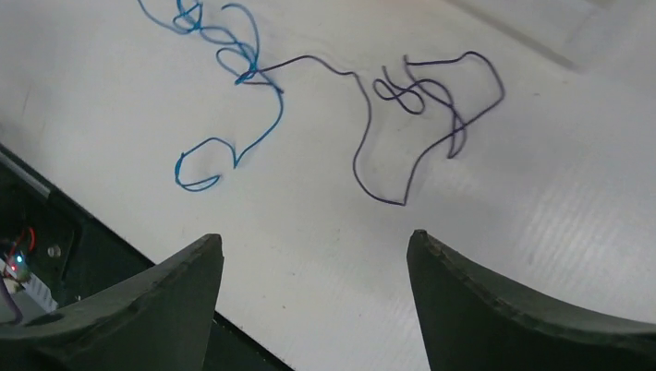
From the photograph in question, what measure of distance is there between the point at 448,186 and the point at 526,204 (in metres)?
0.048

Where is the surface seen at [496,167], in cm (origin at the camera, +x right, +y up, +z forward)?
(10.8, 1.2, 26.0)

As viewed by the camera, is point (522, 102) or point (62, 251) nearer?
point (522, 102)

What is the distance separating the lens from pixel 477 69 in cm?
26.2

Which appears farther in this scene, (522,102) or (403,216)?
(403,216)

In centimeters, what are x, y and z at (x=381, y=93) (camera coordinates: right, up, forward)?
(3.7, 6.6, 28.6)

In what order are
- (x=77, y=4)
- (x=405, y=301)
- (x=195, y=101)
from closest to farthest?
1. (x=405, y=301)
2. (x=195, y=101)
3. (x=77, y=4)

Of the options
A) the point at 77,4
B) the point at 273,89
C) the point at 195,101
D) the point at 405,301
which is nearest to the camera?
the point at 405,301

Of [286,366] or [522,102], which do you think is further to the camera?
[286,366]

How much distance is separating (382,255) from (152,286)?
0.216 m

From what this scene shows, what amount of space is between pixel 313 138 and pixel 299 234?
0.249 ft

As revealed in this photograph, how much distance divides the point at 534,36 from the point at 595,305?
16.4 centimetres

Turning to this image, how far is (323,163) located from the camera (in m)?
0.305

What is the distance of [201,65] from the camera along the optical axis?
1.128ft

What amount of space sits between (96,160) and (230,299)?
0.670ft

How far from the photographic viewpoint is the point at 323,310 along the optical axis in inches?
12.19

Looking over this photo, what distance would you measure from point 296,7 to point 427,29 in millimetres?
104

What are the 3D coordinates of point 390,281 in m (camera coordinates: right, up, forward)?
(0.044, -0.069, 0.289)

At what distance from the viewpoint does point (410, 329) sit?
285mm

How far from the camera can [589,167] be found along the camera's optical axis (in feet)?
0.788

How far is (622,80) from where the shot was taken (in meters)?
0.233

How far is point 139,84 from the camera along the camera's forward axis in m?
0.372

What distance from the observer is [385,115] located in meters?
0.285
